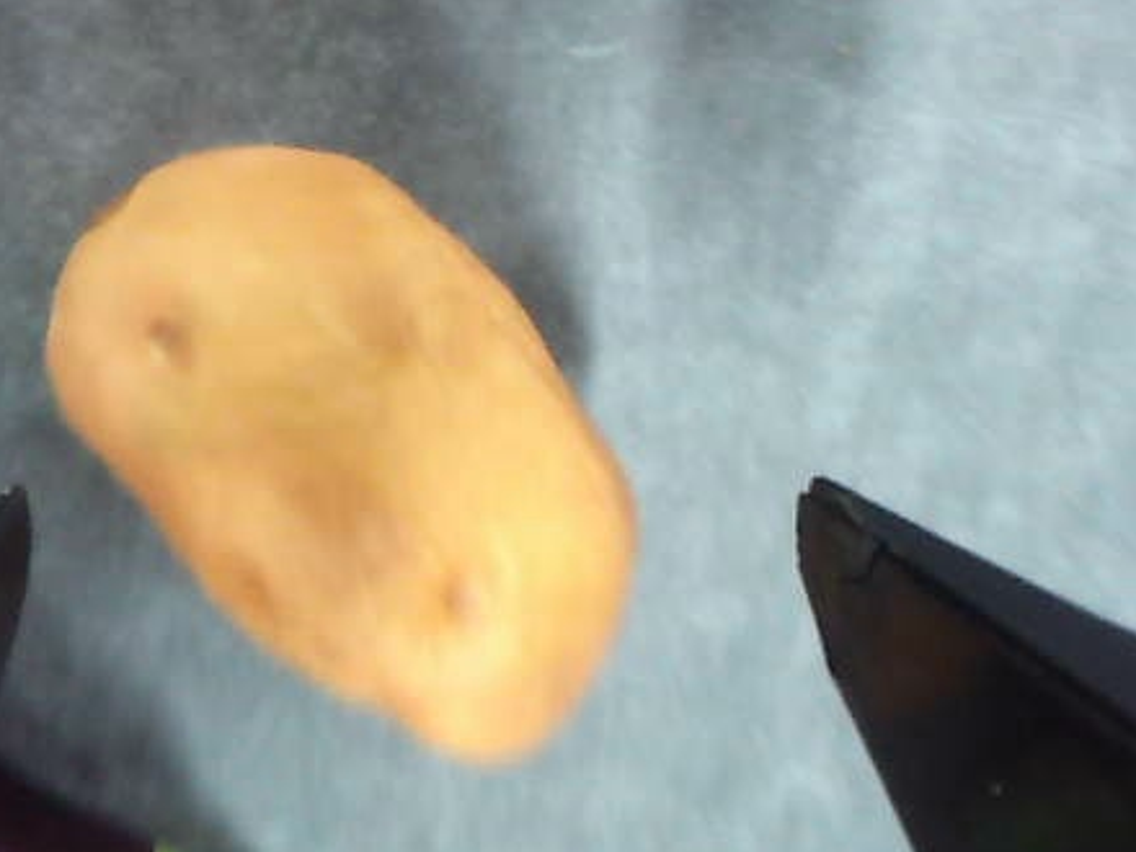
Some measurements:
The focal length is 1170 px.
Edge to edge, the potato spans 57 mm.
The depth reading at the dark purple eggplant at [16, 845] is 172 mm.
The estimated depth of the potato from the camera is 147 mm.
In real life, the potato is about 96 mm long.
